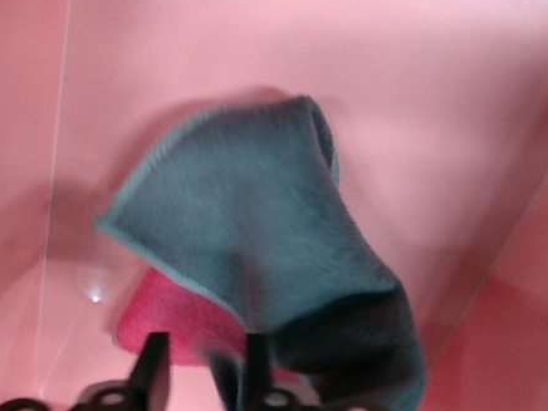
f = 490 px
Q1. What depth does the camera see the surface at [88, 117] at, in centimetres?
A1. 20.0 cm.

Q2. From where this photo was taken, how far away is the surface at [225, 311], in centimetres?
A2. 20.0 cm from the camera.

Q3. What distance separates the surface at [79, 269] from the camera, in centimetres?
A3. The camera is 23.6 cm from the surface at [79, 269].

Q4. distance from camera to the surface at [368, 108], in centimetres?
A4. About 20.7 cm.

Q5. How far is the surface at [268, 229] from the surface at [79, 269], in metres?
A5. Just about 0.107 m.

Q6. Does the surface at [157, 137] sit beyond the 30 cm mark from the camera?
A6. No

